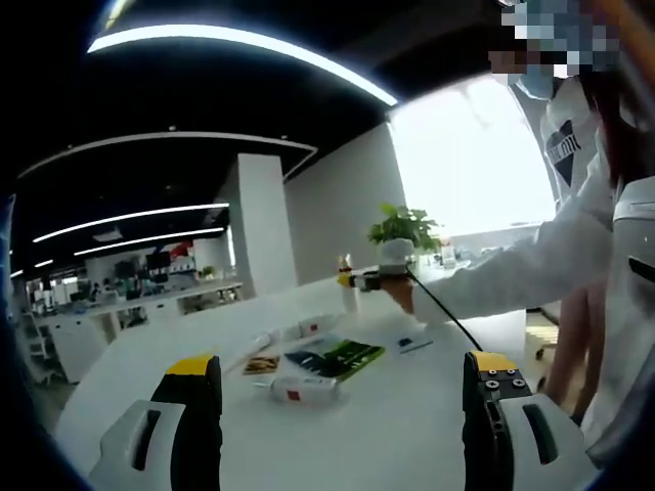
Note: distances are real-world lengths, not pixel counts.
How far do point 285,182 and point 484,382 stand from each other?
3788mm

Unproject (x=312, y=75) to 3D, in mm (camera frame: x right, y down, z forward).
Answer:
(-231, -1799, 1606)

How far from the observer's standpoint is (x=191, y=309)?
9.623 ft

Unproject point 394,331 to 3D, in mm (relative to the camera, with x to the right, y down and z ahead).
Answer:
(118, 155, 407)

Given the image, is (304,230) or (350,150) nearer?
(350,150)

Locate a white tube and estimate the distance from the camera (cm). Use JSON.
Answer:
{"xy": [299, 388], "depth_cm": 22.7}

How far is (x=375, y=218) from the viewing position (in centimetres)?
248.1

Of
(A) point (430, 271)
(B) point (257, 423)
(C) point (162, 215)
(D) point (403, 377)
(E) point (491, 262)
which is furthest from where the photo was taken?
(C) point (162, 215)

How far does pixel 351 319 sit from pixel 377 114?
2.584 metres

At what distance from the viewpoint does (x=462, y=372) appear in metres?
0.218

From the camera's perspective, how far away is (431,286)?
36.6 cm

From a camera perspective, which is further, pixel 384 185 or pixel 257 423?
pixel 384 185

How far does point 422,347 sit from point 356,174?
2.533m

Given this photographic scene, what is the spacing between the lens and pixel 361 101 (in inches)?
82.67

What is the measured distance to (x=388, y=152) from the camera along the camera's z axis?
224.1 centimetres

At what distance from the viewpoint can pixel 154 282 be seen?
3.027 m

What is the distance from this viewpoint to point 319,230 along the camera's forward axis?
10.176 feet

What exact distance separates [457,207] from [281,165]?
263.2 centimetres
